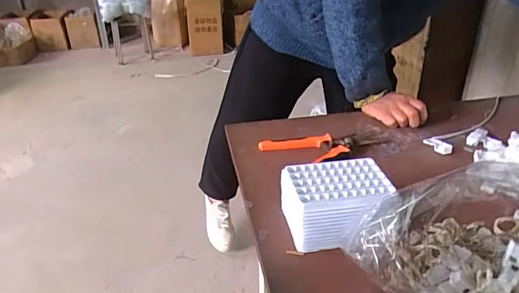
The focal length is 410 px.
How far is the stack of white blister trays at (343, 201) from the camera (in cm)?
52.5
